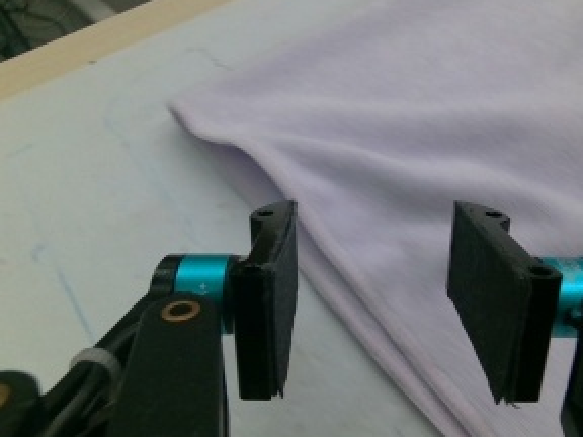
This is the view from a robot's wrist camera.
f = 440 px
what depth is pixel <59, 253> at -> about 20.0 centimeters
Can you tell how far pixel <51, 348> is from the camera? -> about 17.6 centimeters
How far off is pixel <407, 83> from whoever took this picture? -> about 23.5 centimeters
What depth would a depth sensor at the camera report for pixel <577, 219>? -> about 17.7 centimeters
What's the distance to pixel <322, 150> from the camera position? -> about 21.3 centimeters
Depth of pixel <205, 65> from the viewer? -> about 26.1 centimeters
